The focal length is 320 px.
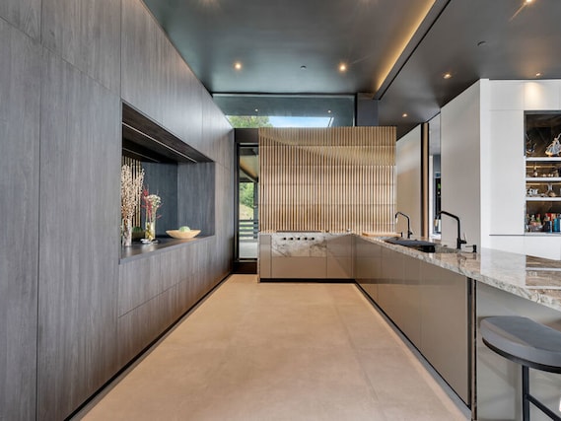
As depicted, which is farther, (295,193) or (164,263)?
(295,193)

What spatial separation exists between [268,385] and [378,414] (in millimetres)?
743

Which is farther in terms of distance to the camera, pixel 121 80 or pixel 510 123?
pixel 510 123

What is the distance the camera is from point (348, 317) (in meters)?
3.71

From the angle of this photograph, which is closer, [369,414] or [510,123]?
[369,414]

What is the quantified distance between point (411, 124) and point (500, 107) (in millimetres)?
2714

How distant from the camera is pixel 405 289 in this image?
295 cm

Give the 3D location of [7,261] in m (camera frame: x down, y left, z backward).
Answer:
(0.23, 1.22, -1.50)

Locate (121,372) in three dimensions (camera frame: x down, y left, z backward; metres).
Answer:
(1.22, 1.19, -2.48)

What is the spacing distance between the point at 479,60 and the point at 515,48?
0.42m

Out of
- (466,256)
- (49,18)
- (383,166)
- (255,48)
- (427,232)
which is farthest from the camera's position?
(427,232)

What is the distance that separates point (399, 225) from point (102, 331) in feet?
24.1

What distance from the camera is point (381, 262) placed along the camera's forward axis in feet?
12.5

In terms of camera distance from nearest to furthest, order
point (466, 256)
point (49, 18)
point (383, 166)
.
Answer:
point (49, 18) < point (466, 256) < point (383, 166)

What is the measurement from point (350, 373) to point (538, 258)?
61.1 inches

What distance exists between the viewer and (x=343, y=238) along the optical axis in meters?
5.69

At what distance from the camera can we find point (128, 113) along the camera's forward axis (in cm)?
271

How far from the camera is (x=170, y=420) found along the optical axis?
1.88 meters

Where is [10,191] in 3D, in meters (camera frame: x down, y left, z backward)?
(-0.09, 1.23, -1.51)

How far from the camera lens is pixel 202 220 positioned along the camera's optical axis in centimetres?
512

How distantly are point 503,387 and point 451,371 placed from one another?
0.34m

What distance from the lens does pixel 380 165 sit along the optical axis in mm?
6057

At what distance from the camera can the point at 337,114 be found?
21.5 ft
